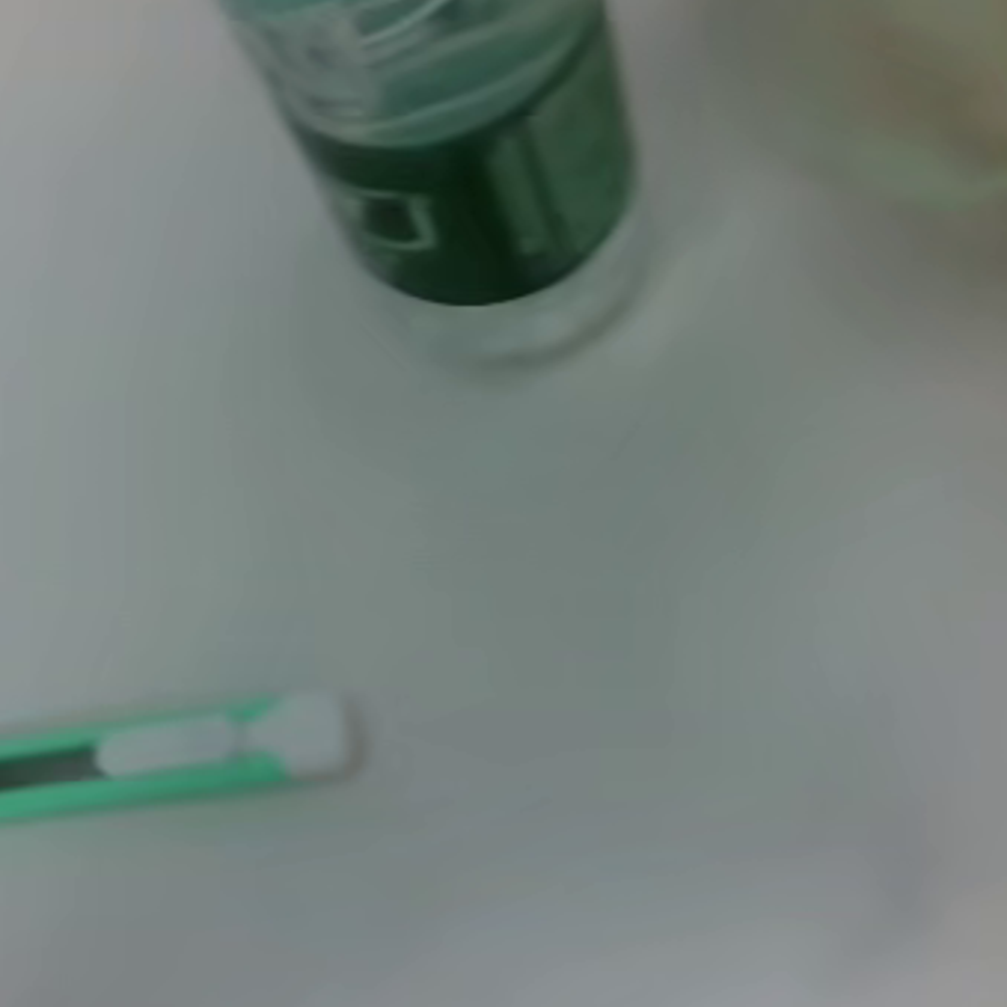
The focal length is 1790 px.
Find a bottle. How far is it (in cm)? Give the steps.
Pixel: (441, 69)
Edge pixels: (279, 114), (615, 40)
Apparent size = √((615 - 279)² + (114 - 40)²) = 344 px
True size ≈ 5.7 cm
Distance = focal length · true size / apparent size = 1790 · 5.7 / 344 = 29.7 cm
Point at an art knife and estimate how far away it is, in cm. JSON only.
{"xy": [40, 773], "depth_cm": 34.4}
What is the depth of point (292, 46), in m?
0.274
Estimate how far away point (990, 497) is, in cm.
32.9
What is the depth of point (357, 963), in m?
0.323
